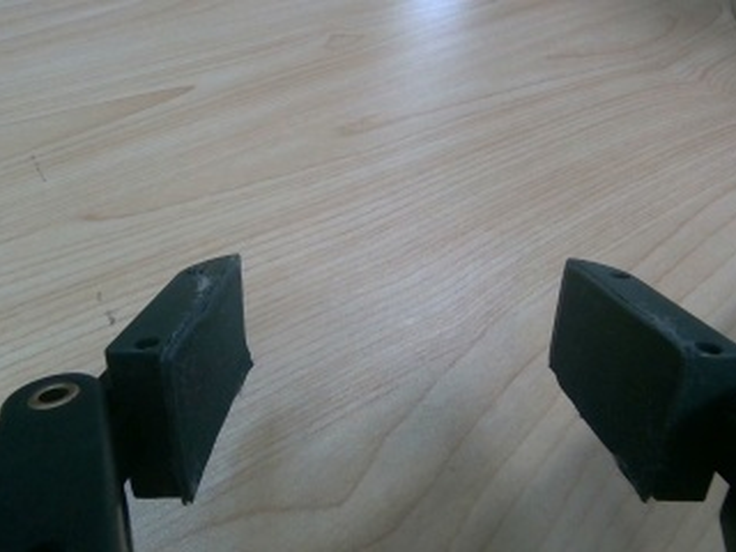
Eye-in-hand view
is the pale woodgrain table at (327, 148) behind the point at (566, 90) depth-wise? no
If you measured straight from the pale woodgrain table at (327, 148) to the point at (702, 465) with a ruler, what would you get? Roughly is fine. about 146mm
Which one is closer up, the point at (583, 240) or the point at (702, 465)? the point at (702, 465)
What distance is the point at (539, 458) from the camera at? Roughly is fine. about 119mm
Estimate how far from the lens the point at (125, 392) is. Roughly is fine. about 66mm
